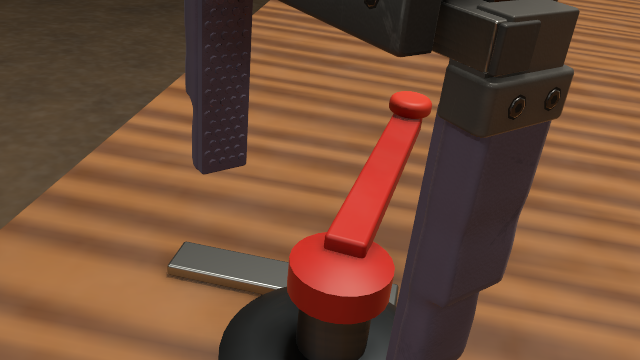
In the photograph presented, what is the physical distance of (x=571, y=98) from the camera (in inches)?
28.66

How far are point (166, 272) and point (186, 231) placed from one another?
0.149ft

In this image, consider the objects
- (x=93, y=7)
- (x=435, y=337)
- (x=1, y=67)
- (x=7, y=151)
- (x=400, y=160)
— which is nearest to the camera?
(x=435, y=337)

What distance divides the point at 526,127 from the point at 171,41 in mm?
3601

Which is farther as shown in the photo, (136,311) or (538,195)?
(538,195)

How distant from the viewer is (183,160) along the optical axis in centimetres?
50.0

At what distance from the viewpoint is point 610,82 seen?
79.9cm

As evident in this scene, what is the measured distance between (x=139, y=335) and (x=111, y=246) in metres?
0.086

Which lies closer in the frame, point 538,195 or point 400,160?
point 400,160

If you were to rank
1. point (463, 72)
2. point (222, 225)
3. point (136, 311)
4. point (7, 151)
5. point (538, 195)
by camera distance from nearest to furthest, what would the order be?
point (463, 72), point (136, 311), point (222, 225), point (538, 195), point (7, 151)

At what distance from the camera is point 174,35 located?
3622 millimetres

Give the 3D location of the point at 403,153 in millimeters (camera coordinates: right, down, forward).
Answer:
(44, -14, 321)

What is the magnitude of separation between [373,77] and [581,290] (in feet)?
1.304

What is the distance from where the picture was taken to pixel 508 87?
0.110 meters

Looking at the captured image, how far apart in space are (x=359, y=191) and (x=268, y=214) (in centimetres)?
17.0

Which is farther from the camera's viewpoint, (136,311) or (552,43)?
(136,311)

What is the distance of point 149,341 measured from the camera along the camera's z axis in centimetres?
32.2

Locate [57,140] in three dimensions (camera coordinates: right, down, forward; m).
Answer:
(-1.006, -0.151, 2.317)

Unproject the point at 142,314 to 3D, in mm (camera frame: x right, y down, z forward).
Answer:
(-99, 75, 339)

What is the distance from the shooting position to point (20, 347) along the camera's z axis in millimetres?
310

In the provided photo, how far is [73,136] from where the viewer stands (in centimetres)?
235.9

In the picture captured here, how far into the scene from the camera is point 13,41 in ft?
10.676

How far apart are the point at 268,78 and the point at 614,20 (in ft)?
2.573
